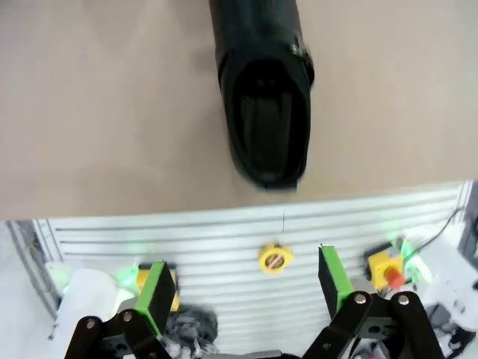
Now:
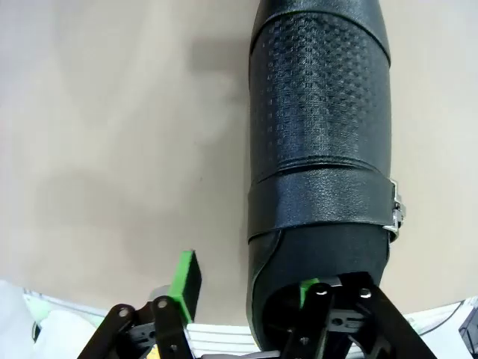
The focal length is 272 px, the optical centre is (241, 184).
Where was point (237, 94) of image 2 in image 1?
[204, 24]
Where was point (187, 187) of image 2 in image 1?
[181, 86]
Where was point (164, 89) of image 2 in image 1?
[161, 28]
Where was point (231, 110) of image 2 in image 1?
[203, 34]
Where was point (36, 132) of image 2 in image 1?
[73, 72]
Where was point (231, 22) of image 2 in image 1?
out of view
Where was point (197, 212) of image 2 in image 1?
[189, 103]
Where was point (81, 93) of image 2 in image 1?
[106, 40]
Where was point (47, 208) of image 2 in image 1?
[80, 128]
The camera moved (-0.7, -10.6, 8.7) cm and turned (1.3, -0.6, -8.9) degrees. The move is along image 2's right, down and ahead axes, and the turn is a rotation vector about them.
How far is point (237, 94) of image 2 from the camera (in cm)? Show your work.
Same point in image 1: (204, 24)
Lens distortion: too large to triangulate
Estimated depth ≈ 16.4 cm
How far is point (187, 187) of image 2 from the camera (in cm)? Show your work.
Same point in image 1: (181, 86)
Lens distortion: too large to triangulate
Estimated depth ≈ 18.6 cm
